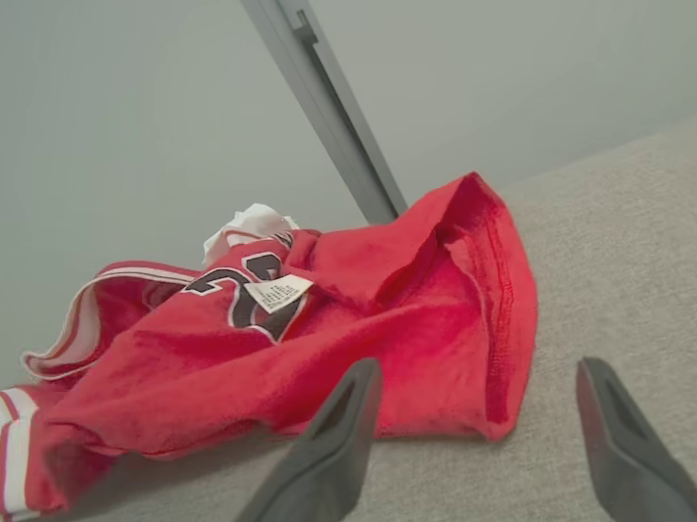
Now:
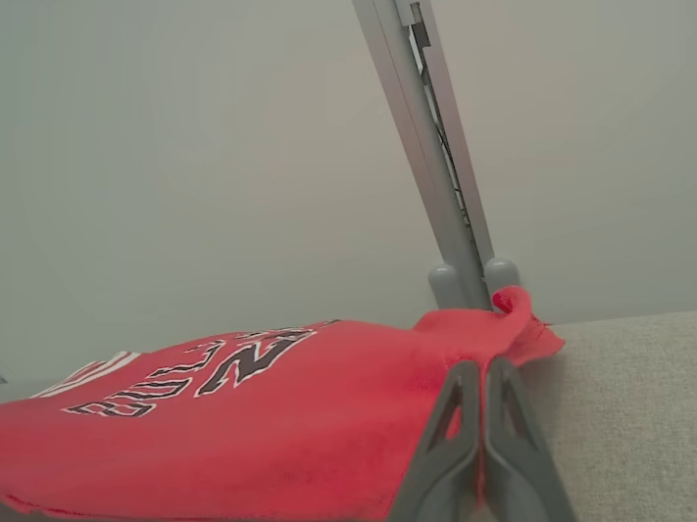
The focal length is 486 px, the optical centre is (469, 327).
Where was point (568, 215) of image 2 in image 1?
[459, 161]
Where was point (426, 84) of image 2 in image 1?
[322, 74]
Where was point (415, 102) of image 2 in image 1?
[315, 90]
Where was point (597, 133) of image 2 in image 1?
[464, 88]
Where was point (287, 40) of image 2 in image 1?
[200, 57]
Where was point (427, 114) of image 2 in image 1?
[328, 98]
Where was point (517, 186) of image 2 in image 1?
[413, 144]
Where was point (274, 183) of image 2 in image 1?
[209, 183]
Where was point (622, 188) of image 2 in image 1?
[495, 129]
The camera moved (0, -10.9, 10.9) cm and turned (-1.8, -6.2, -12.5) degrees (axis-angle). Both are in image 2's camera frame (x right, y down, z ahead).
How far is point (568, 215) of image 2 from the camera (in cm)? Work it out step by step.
Same point in image 1: (459, 161)
Lens distortion: small
Without the rotation = (459, 161) rotated by (1.8, 6.2, 12.5) degrees = (550, 150)
Parallax in y = 150 − 215 = -65 px
Pixels from centre = 150 − 327 = -177 px
Depth = (focal length × move down − pixels from centre × move ahead) ÷ parallax = (486 × (-10.9) − (-177) × 10.9) ÷ (-65) = (-5297.4 − (-1929.3)) ÷ (-65) = -3368.1 ÷ (-65) = 51.8 cm
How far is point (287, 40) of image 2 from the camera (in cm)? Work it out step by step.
Same point in image 1: (200, 57)
Lens distortion: small
Without the rotation = (200, 57) rotated by (1.8, 6.2, 12.5) degrees = (323, 4)
Parallax in x = 323 − 287 = 36 px
Pixels from centre = 323 − 469 = -146 px
Depth = (focal length × move right − pixels from centre × move ahead) ÷ parallax = (486 × 0 − (-146) × 10.9) ÷ 36 = (0 − (-1591.4)) ÷ 36 = 1591.4 ÷ 36 = 44.2 cm
